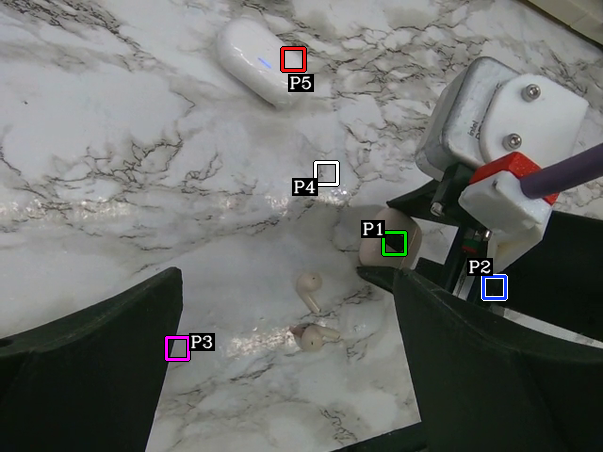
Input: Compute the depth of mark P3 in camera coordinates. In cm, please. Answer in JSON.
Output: {"value_cm": 23.0}
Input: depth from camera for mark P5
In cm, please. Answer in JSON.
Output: {"value_cm": 25.1}
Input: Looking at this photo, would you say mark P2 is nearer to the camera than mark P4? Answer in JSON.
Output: {"value": true}
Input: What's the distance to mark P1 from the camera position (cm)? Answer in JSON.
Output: {"value_cm": 27.8}
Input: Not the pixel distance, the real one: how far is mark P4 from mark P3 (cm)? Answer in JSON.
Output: {"value_cm": 16.1}
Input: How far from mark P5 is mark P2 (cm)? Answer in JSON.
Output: {"value_cm": 19.0}
